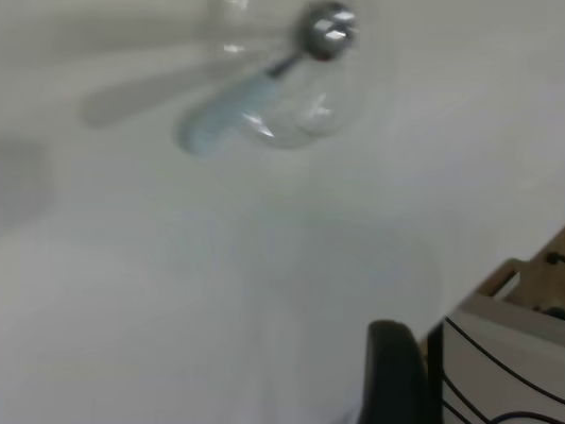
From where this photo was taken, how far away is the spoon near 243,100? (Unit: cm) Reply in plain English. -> The camera is 29 cm from the spoon near 243,100.
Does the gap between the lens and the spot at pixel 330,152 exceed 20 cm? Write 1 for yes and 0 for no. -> 1
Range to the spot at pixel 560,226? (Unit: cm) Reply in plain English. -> Its depth is about 64 cm.
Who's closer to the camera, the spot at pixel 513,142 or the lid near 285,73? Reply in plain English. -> That would be the lid near 285,73.
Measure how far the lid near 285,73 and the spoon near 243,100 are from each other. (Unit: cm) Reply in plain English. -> I get 3 cm.
